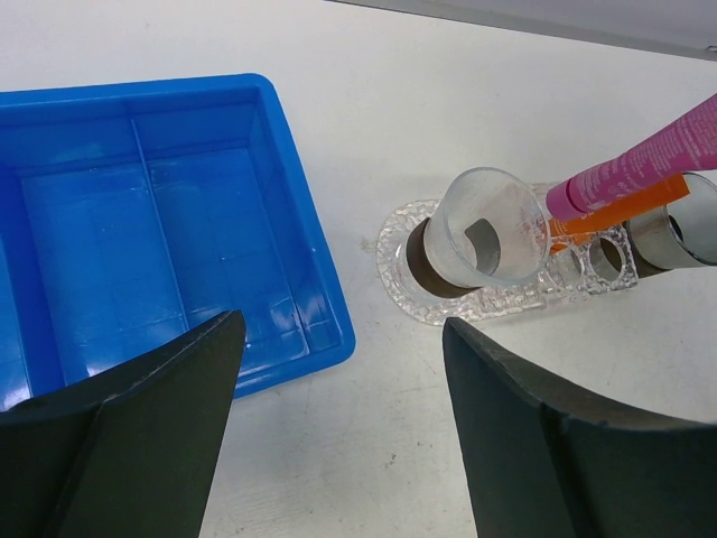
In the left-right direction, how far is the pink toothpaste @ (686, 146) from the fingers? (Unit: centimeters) right 18.4
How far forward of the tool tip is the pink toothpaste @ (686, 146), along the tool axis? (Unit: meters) 0.127
